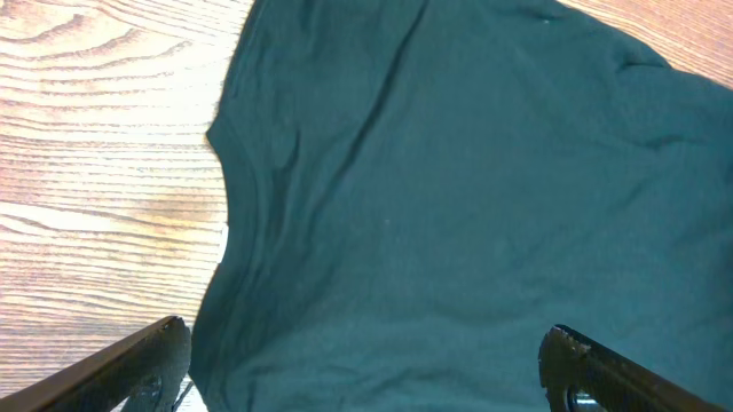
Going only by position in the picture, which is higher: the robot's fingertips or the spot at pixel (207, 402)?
the robot's fingertips
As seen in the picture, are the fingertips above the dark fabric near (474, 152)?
no
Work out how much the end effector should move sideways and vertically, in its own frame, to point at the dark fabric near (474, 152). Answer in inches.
right 4 inches, down 1 inch
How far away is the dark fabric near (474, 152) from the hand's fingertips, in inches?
10 inches
